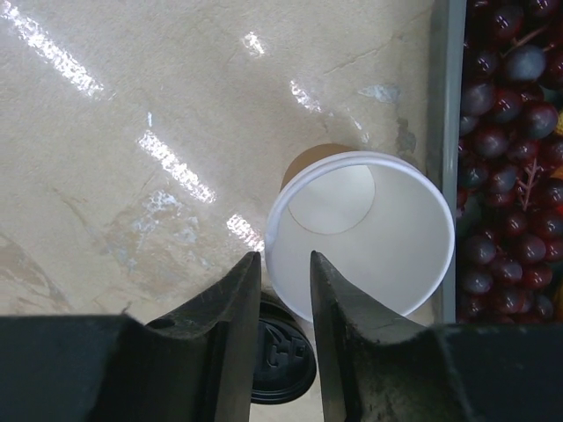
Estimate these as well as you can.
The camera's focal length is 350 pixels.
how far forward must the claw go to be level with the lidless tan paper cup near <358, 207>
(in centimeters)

Along the gripper's pointing direction, the lidless tan paper cup near <358, 207> lies ahead of the fingertips by 7.9 centimeters.

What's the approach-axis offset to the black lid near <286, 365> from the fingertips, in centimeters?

Projected onto the approach axis, the distance from the fingertips to the black lid near <286, 365> comes to 0.6 centimeters.

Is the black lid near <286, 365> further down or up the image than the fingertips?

In the image, the black lid near <286, 365> appears further down.

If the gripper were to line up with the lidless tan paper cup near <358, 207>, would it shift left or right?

With the gripper as reference, the lidless tan paper cup near <358, 207> sits to the right.

